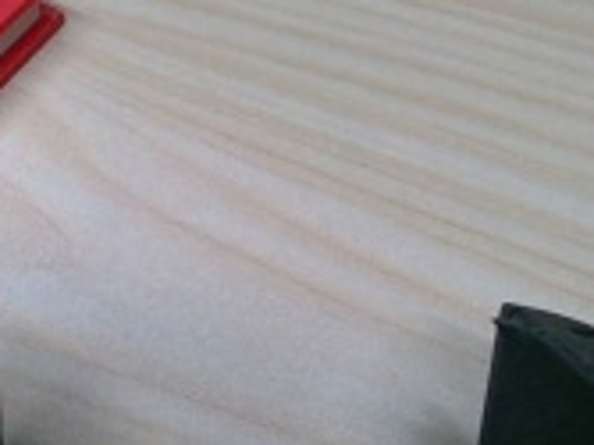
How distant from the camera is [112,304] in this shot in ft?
0.374

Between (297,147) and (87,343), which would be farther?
(297,147)

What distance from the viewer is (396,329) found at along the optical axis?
0.119 m

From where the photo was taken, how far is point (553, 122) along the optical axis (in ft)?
0.487

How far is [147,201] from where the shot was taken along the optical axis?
126 millimetres

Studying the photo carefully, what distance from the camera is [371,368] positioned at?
114mm

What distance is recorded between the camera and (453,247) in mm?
129

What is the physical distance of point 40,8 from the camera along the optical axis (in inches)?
5.79

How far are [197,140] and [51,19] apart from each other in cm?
4.0

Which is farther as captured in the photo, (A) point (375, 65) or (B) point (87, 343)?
(A) point (375, 65)

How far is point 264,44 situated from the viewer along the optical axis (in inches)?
5.98

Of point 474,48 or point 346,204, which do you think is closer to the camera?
point 346,204

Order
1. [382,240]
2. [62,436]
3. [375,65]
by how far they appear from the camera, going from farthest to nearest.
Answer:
[375,65] > [382,240] > [62,436]

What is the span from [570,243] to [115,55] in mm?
86

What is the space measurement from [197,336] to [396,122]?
0.056 meters

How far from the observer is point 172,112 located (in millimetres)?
139

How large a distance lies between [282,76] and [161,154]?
29mm

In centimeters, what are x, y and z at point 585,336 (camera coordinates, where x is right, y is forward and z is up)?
(2.9, 8.5, -1.2)

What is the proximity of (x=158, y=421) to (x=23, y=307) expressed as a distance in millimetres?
28

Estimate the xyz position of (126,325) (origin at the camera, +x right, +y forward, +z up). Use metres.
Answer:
(-0.026, 0.112, -0.015)

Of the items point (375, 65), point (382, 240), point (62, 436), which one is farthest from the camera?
point (375, 65)

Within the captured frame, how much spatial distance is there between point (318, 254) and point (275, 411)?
0.028m

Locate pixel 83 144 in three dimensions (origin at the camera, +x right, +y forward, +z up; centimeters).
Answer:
(-3.7, 13.2, 1.4)
